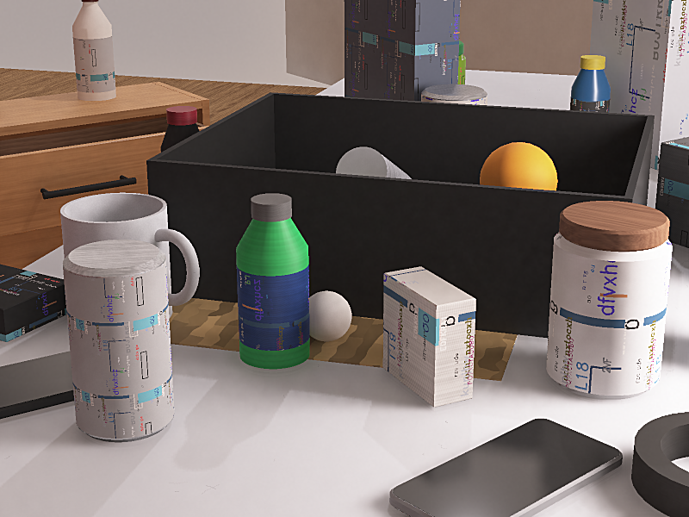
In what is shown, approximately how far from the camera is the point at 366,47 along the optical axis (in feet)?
4.735

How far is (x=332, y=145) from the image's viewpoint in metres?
1.262

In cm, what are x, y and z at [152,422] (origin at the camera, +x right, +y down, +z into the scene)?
(-12.7, 10.8, 78.5)

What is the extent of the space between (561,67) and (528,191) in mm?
3842

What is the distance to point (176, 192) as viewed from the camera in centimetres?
100.0

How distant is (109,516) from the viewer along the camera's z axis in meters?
0.698

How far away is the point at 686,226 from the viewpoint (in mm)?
1151

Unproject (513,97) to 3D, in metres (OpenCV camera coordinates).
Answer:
(0.262, -0.248, 1.835)

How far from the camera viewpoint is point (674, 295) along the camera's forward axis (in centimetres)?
103.7

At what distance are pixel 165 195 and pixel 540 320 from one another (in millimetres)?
329

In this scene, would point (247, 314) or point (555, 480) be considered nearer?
point (555, 480)

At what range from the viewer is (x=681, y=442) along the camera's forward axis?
75.8 centimetres

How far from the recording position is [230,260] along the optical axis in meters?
1.006

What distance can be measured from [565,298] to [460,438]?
12.8 centimetres

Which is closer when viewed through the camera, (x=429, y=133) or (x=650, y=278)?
(x=650, y=278)

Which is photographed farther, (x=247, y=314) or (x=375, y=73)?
(x=375, y=73)

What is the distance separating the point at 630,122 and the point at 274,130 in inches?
14.70
